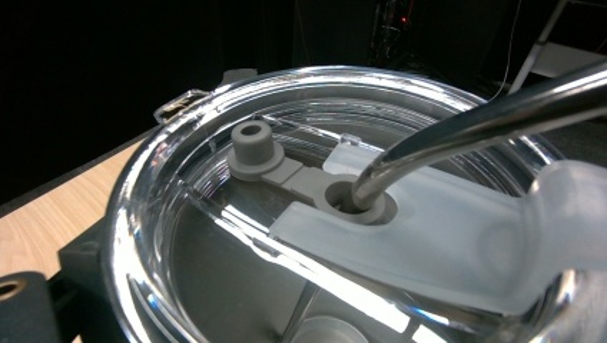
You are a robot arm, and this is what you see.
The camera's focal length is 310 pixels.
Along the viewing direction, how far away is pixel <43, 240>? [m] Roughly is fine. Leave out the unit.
0.4

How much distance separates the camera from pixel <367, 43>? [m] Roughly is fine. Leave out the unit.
1.7

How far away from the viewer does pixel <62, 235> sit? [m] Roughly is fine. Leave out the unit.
0.4

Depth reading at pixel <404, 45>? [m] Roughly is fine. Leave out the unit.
1.9

